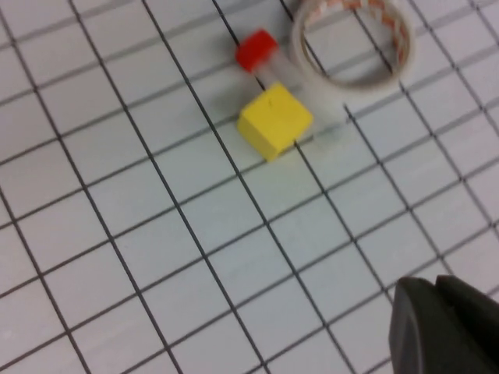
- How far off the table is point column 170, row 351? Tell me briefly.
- It's 0.0 cm up.
